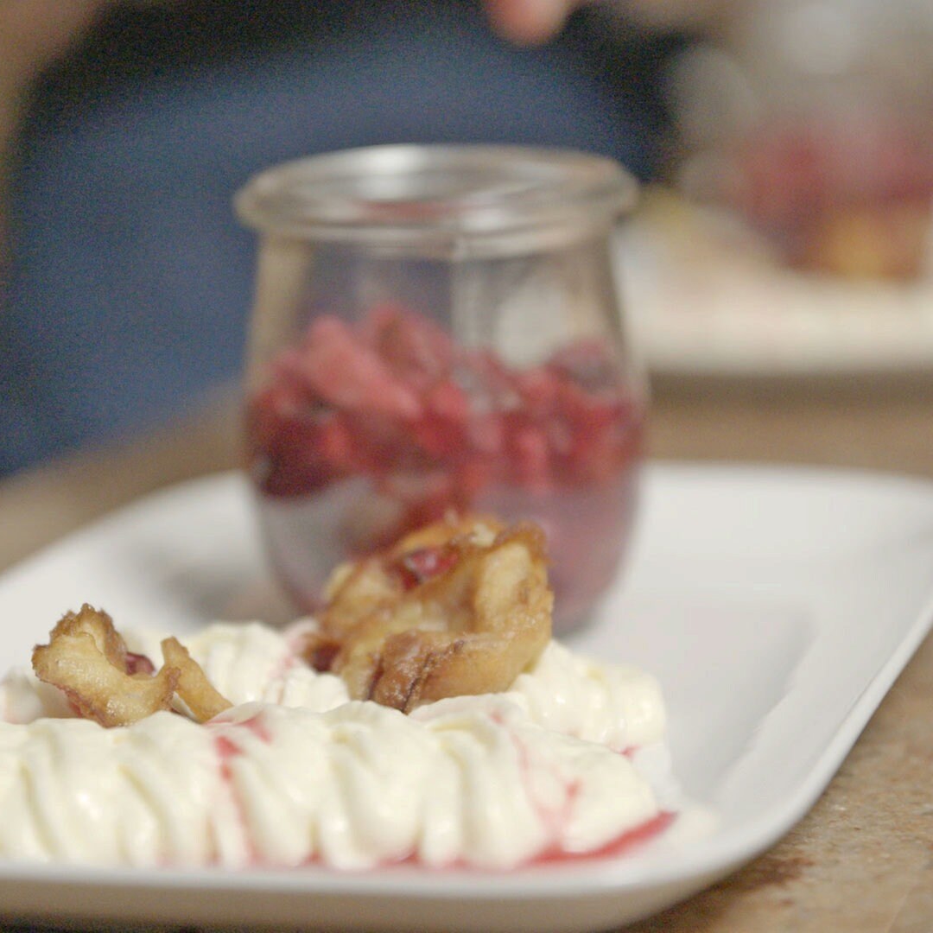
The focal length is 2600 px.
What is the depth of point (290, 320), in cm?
49.1
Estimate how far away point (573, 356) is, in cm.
48.1
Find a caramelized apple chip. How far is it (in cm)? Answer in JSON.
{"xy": [437, 613], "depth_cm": 43.0}
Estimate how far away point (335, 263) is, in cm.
48.2
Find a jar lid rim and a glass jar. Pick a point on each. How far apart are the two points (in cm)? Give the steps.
Jar lid rim: pixel (437, 193), depth ≈ 51.5 cm
Glass jar: pixel (442, 356), depth ≈ 47.1 cm
Offset in the image plane ≈ 3.4 cm
Depth offset = 51.5 − 47.1 = 4.4 cm
Straight-line distance = √(offset in the image plane² + depth offset²) = √(3.4² + 4.4²) = 5.6 cm
